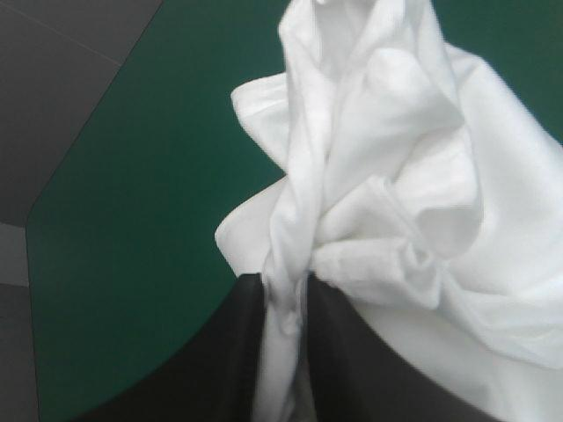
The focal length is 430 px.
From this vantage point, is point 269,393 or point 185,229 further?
point 185,229

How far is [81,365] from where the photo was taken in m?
0.414

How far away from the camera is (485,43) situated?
9.11 inches

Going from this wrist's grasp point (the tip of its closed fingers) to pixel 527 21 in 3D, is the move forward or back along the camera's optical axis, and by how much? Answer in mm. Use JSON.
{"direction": "forward", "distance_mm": 97}

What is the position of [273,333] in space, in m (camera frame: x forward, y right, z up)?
(0.110, -0.002, -0.036)

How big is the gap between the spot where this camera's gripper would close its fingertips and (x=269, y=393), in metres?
0.024

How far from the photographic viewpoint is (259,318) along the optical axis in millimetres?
106

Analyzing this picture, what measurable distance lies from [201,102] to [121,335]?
0.221 meters

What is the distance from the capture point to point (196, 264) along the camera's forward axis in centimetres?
34.1

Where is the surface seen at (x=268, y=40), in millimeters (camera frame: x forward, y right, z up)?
(365, -10, 126)

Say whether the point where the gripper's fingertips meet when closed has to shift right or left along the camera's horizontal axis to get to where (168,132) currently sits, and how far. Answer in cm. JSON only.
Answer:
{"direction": "left", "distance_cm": 11.3}

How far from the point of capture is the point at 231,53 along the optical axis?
0.397m

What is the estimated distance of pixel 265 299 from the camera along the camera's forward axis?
0.366 feet

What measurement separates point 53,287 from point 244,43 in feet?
1.170

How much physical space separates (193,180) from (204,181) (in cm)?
1.6

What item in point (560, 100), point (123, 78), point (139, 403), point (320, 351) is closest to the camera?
point (139, 403)

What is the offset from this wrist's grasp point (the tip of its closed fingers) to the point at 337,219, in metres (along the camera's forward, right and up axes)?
(0.001, 0.015, 0.024)

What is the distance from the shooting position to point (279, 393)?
0.107m

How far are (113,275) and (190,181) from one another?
0.129 metres

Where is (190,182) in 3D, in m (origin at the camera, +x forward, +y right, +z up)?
(0.382, -0.079, 0.007)

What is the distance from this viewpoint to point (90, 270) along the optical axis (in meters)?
0.460

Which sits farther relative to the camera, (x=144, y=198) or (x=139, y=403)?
(x=144, y=198)

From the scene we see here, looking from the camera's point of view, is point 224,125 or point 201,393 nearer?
point 201,393

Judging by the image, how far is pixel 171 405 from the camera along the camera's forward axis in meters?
0.062

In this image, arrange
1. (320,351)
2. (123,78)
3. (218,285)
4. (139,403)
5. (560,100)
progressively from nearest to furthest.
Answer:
(139,403), (320,351), (560,100), (218,285), (123,78)

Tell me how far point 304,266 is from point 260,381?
30 millimetres

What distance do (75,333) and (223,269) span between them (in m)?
0.223
